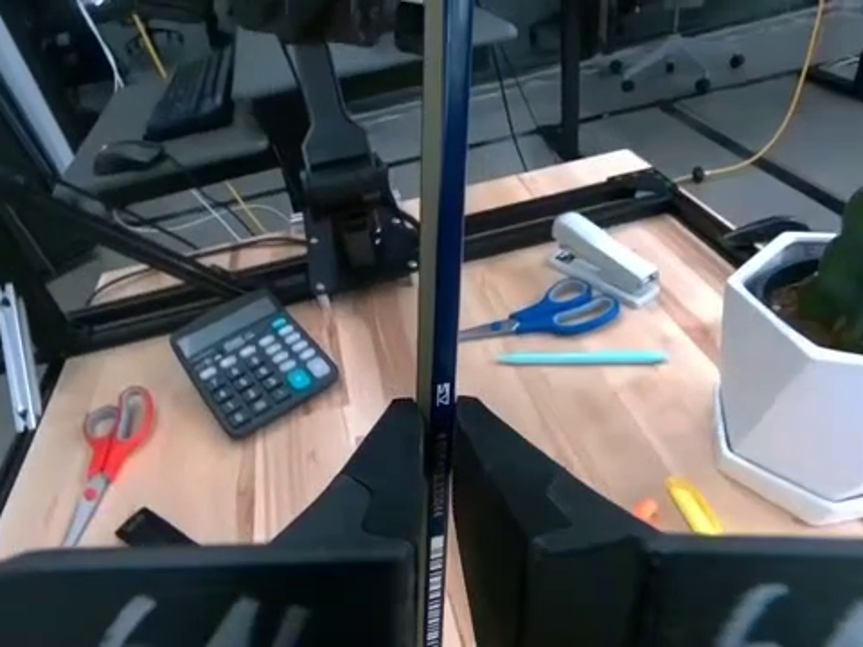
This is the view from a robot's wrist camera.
Seen from the camera, which direction should I sweep my arm to get from the thin dark blue pen @ (x=435, y=216) over to the teal pen @ (x=583, y=356): left or right? -> Right
If the thin dark blue pen @ (x=435, y=216) were pushed sideways until it fit snugly against the grey stapler, which way would it travel in the photo, left or right? -> Right
If the teal pen @ (x=583, y=356) were slid sideways to the farther side edge of the photo, which edge would it reach, right or left? -> Left
If this photo were rotated a quarter turn clockwise, which part would the grey stapler end up in, top or bottom? -> Bottom
Subtracting the camera distance of the teal pen @ (x=583, y=356) from that of the thin dark blue pen @ (x=435, y=216), is the result positive or negative? -> Negative
Pulled directly away from the camera, would the grey stapler lead the way ahead of the thin dark blue pen @ (x=435, y=216)? -> Yes
